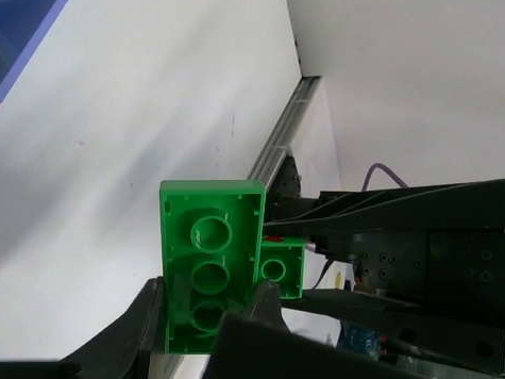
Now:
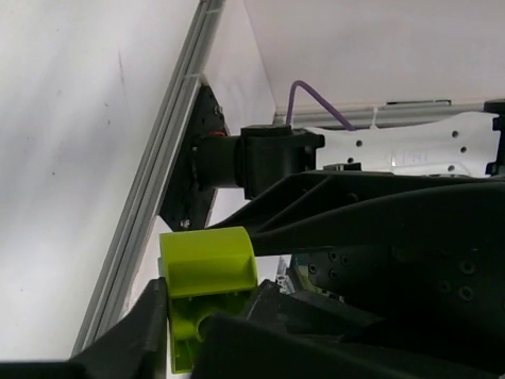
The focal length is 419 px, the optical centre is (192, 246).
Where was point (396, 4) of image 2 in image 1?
[462, 112]
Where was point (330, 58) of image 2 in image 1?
[398, 152]
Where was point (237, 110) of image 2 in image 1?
[311, 183]
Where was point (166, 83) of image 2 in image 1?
[261, 145]
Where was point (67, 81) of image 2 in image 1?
[196, 123]
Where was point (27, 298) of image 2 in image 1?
[137, 282]
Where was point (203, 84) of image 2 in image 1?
[288, 155]
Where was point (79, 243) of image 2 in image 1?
hidden
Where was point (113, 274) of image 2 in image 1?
hidden
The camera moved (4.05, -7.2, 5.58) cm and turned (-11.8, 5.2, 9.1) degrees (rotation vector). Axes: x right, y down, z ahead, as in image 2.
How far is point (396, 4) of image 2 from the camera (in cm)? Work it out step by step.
Same point in image 1: (462, 112)
Lens distortion: small
Without the rotation = (462, 112) rotated by (11.8, -5.2, -9.1) degrees = (403, -23)
Shift in y = -23 - 4 = -27 px
Pixels from centre = -23 - 246 = -269 px
Depth = (focal length × move down - pixels from centre × move ahead) / shift = (419 × (-7.2) - (-269) × 5.58) / (-27) = (-3016.8 - (-1501.02)) / (-27) = -1515.78 / (-27) = 56.1 cm
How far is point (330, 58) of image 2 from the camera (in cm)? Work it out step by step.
Same point in image 1: (398, 152)
Lens distortion: small
Without the rotation = (398, 152) rotated by (11.8, -5.2, -9.1) degrees = (342, 31)
Shift in y = 31 - 58 = -27 px
Pixels from centre = 31 - 246 = -215 px
Depth = (focal length × move down - pixels from centre × move ahead) / shift = (419 × (-7.2) - (-215) × 5.58) / (-27) = (-3016.8 - (-1199.7)) / (-27) = -1817.1 / (-27) = 67.3 cm
